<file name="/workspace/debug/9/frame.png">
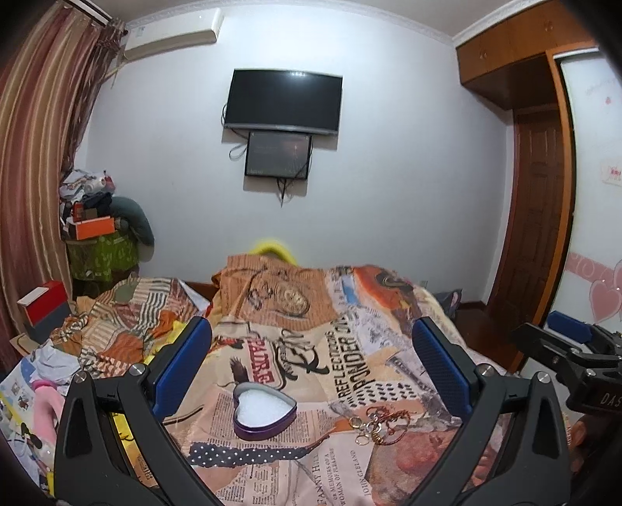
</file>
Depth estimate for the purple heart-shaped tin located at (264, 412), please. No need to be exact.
29 cm
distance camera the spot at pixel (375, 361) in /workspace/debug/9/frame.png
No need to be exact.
43 cm
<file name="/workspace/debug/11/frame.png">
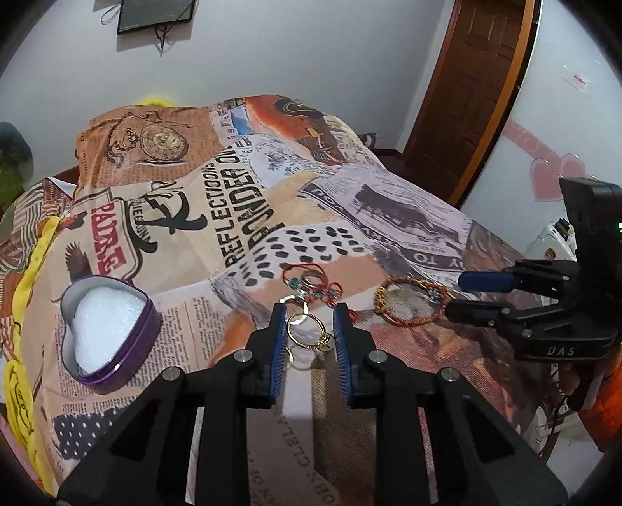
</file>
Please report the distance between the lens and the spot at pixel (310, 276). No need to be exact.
19 cm
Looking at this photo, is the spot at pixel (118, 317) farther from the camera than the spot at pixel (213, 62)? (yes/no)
no
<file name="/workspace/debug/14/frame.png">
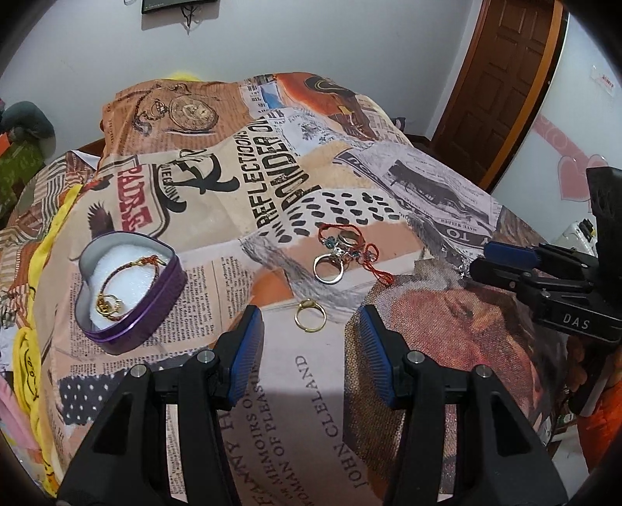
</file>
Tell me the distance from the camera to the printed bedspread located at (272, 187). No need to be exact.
26 cm
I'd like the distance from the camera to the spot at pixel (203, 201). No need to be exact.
23 cm
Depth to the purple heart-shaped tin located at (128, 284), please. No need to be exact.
14 cm
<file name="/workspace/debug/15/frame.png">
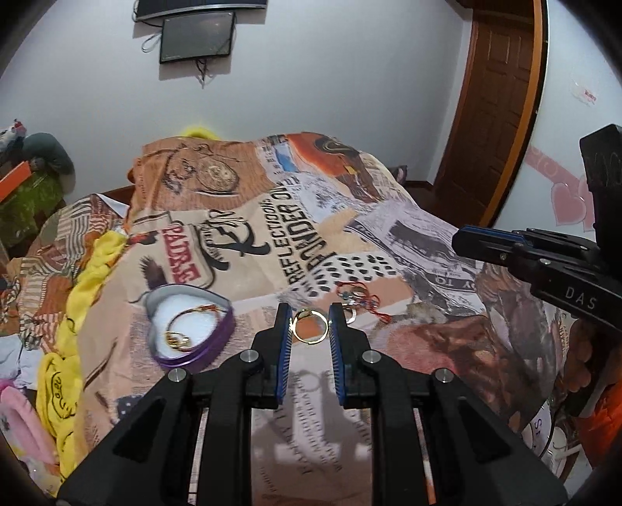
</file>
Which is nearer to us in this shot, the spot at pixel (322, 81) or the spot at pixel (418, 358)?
the spot at pixel (418, 358)
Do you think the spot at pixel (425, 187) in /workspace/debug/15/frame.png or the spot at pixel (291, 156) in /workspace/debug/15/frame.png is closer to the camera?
the spot at pixel (291, 156) in /workspace/debug/15/frame.png
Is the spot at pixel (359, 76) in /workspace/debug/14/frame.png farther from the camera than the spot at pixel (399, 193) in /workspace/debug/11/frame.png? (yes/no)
yes
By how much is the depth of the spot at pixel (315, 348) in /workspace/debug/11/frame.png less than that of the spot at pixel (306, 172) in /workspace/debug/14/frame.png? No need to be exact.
11 cm
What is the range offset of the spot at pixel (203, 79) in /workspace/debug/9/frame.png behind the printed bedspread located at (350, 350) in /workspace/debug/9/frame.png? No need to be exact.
76 cm
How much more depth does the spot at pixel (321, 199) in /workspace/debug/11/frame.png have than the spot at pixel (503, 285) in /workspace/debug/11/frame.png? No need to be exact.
11 cm
